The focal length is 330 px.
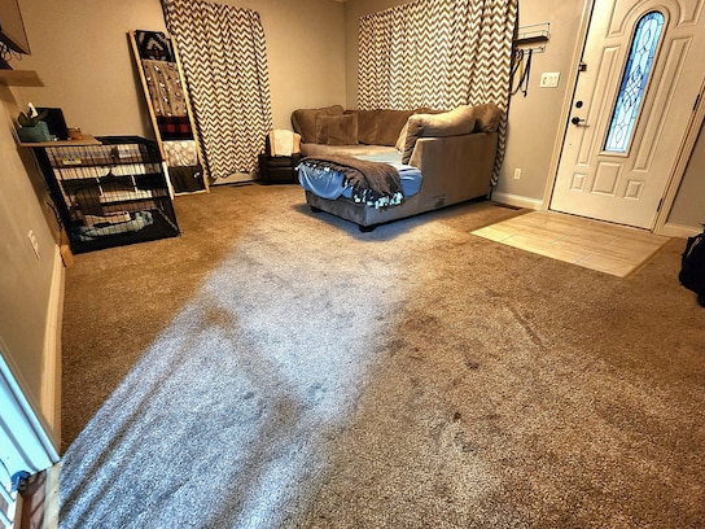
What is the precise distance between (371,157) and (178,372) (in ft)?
8.64

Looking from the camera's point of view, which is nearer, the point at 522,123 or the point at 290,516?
the point at 290,516

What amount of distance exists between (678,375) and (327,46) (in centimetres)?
538

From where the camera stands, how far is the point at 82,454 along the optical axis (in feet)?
3.50

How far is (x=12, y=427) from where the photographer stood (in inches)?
38.0

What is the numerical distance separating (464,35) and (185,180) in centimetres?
354

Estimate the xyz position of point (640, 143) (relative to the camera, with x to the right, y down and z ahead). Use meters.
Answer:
(2.41, -1.01, 2.64)

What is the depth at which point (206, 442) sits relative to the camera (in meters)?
1.09

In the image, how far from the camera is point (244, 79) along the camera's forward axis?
4369mm

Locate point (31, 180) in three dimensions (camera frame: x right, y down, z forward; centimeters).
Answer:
(-207, -54, 233)

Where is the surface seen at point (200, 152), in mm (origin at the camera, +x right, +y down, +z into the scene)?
(-1852, -1376, 4283)

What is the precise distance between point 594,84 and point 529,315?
2.43 meters

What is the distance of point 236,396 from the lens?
1.26 meters

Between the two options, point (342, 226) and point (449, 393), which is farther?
point (342, 226)

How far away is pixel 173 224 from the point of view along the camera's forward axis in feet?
9.52

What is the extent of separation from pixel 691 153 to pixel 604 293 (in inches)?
63.9

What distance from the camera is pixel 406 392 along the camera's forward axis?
1.24 metres

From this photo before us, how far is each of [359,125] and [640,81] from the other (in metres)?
3.03

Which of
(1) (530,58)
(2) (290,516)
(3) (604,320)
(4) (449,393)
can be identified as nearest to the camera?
(2) (290,516)

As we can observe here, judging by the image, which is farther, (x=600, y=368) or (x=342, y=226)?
(x=342, y=226)

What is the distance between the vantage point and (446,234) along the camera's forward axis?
9.16 ft

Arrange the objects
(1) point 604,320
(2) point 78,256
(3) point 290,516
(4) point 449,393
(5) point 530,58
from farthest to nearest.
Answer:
(5) point 530,58 > (2) point 78,256 > (1) point 604,320 > (4) point 449,393 > (3) point 290,516

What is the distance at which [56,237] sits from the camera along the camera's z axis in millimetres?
2445
